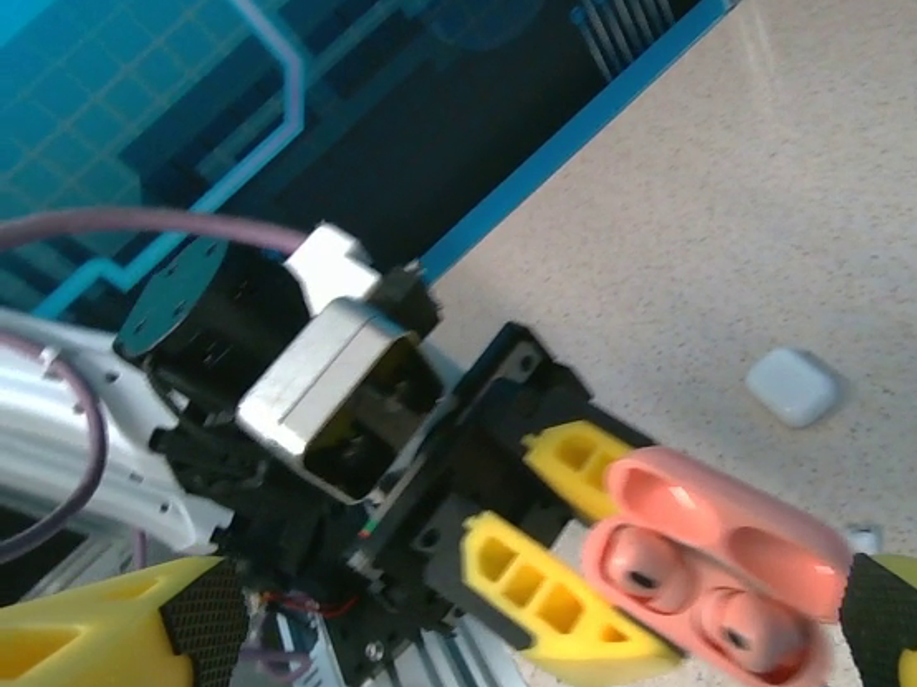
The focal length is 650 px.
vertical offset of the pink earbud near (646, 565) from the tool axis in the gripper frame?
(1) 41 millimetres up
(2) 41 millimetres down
2
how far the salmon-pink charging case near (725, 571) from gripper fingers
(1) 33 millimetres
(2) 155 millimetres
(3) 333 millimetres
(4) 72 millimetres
4
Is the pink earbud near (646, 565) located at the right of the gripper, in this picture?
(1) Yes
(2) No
1
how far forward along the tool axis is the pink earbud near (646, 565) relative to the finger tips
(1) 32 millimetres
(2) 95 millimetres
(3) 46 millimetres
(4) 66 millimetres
3
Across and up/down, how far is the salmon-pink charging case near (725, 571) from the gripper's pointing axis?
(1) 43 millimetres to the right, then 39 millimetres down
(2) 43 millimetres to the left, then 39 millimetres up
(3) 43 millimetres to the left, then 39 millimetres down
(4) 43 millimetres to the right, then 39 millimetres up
1
